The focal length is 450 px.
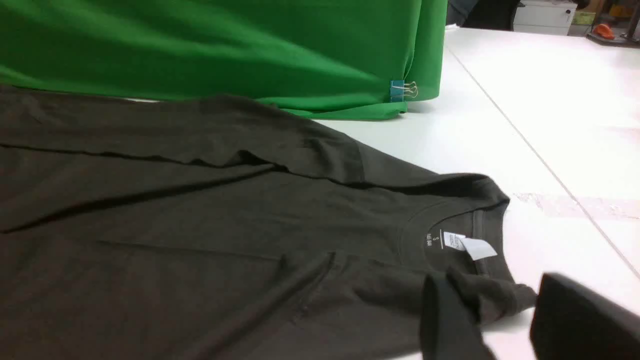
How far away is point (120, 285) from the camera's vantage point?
1.146 feet

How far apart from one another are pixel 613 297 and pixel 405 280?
0.172 metres

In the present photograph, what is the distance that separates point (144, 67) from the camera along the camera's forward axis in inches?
25.88

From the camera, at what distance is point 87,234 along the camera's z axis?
0.400 m

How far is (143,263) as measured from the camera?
0.373m

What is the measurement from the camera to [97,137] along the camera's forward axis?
0.551 m

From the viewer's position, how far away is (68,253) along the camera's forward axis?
0.375 meters

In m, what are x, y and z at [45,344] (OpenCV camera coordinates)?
(-0.186, 0.102, 0.298)

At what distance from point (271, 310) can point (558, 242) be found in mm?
282

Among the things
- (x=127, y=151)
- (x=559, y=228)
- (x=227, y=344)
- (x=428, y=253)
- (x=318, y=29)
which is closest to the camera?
(x=227, y=344)

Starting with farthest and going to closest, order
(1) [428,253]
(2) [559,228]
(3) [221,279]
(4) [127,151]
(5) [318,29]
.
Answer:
(5) [318,29]
(4) [127,151]
(2) [559,228]
(1) [428,253]
(3) [221,279]

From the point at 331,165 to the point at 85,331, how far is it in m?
0.300

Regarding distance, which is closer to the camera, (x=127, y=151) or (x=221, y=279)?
(x=221, y=279)

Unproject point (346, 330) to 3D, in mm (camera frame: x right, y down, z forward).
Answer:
(12, 102, 325)

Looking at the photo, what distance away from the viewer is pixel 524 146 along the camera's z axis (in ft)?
2.025

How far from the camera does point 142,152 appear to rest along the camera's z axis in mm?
526

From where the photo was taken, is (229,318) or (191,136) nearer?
(229,318)

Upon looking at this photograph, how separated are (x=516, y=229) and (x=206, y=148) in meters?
0.356

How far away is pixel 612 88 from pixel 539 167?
0.443 m

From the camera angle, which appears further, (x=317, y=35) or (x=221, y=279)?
(x=317, y=35)

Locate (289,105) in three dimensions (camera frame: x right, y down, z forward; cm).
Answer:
(-5.9, -12.3, 66.8)

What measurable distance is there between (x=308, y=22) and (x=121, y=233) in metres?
0.381

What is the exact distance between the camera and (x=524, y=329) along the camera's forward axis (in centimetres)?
33.9
